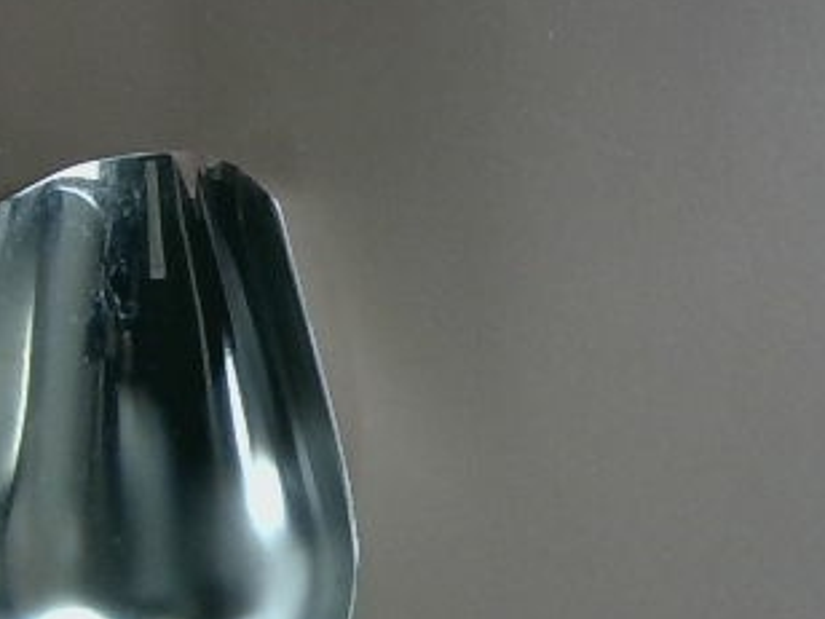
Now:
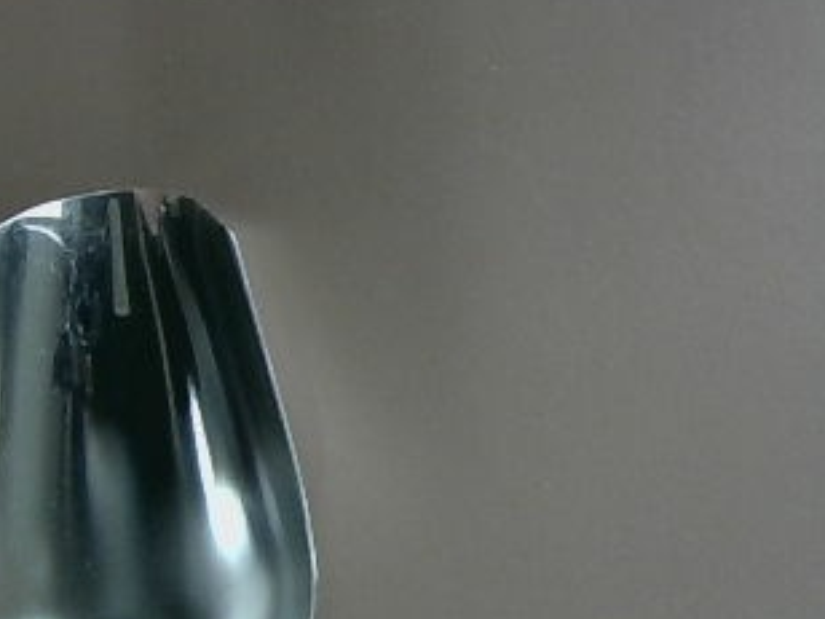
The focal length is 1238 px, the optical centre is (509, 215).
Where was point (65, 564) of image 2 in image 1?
[95, 539]
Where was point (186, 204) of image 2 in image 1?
[226, 169]
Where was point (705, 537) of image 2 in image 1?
[755, 527]
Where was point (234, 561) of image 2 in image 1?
[270, 539]
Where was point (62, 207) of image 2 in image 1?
[97, 168]
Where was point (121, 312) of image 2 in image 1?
[157, 276]
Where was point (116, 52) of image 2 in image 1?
[156, 8]
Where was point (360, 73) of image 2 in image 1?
[410, 37]
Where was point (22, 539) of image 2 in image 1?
[51, 514]
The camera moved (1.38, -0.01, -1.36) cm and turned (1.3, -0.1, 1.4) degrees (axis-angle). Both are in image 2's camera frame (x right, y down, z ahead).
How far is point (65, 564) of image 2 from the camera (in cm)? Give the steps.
In image 1: (95, 539)
Lens distortion: small
With the camera's turn undone = (95, 539) rotated by (-1.3, 0.1, -1.4) degrees = (103, 579)
Disparity in x = 103 − 65 = 38 px
Pixels from centre = 103 − 509 = -406 px
Depth = (focal length × move right − pixels from centre × move ahead) / disparity = (1238 × 1.38 − (-406) × (-1.36)) / 38 = (1708.44 − 552.16) / 38 = 1156.28 / 38 = 30.4 cm
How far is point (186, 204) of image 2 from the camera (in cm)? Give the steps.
In image 1: (226, 169)
Lens distortion: small
With the camera's turn undone = (226, 169) rotated by (-1.3, 0.1, -1.4) degrees = (228, 204)
Disparity in x = 228 − 186 = 42 px
Pixels from centre = 228 − 509 = -281 px
Depth = (focal length × move right − pixels from centre × move ahead) / disparity = (1238 × 1.38 − (-281) × (-1.36)) / 42 = (1708.44 − 382.16) / 42 = 1326.28 / 42 = 31.6 cm
